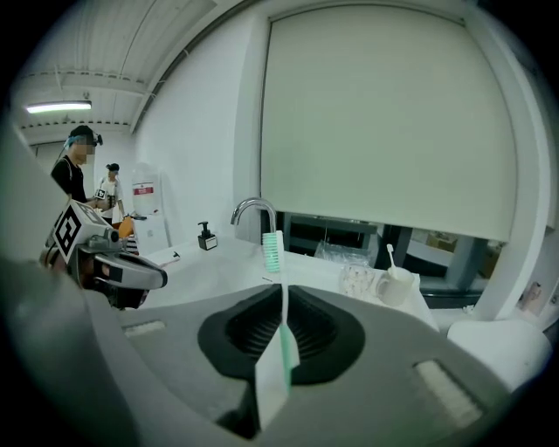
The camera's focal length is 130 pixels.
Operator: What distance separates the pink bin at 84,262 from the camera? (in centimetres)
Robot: Not found.
Operator: Length of the straight line joining the white cup at 394,285 and the spot at 210,109? (in centimetres)
Robot: Approx. 113.7cm.
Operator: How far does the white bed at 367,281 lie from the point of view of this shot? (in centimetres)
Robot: White bed not visible.
